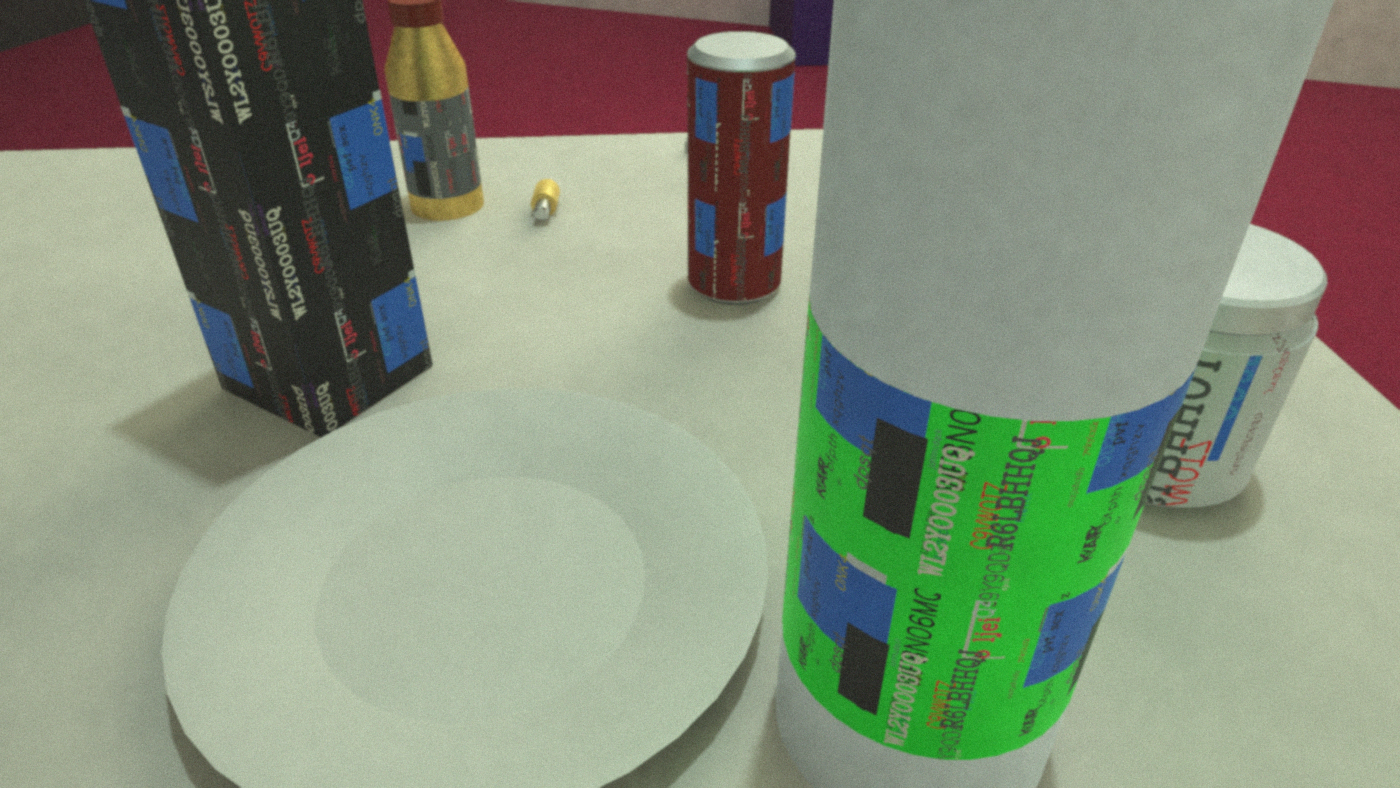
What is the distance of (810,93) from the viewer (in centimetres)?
276.9

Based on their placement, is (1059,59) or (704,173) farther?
(704,173)

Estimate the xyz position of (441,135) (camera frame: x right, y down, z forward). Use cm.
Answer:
(-15.7, -15.7, 57.8)

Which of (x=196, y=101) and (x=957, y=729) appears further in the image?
(x=196, y=101)

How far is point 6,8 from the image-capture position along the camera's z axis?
3041mm

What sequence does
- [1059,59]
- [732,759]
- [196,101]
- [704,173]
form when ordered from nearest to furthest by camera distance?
[1059,59] → [732,759] → [196,101] → [704,173]

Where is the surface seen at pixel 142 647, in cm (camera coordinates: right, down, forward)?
(-19.6, 8.9, 33.5)

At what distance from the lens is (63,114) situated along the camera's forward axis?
8.526ft

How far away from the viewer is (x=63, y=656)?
33.1 cm

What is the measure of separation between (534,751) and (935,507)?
0.508ft

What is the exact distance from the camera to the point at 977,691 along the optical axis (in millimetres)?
239

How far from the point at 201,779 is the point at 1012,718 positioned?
9.53 inches

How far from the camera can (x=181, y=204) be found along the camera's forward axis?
0.391 meters

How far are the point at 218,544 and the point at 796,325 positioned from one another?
29.3 centimetres

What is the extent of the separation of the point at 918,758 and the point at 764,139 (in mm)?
309

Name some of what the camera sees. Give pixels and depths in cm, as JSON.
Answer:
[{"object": "plug", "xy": [545, 199], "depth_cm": 60.6}, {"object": "can", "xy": [738, 164], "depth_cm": 47.4}]

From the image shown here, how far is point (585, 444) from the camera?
409 mm

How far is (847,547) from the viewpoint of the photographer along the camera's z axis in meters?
0.231
